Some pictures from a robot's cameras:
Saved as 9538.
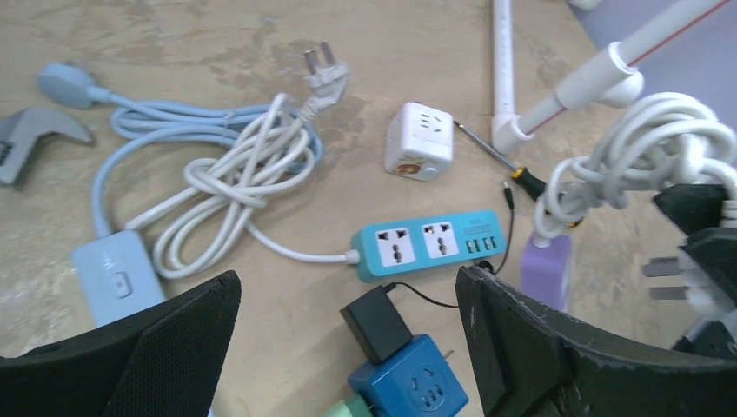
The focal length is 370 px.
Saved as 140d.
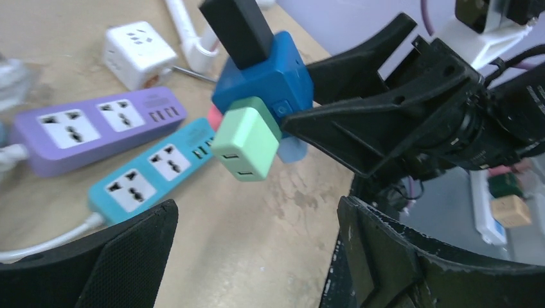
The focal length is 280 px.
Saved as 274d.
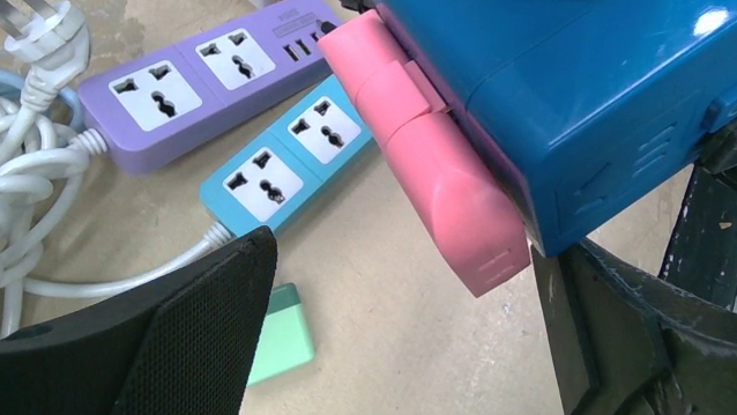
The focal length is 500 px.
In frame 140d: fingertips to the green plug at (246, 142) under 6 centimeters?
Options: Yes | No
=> Yes
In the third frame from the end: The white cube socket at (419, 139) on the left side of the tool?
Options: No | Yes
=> No
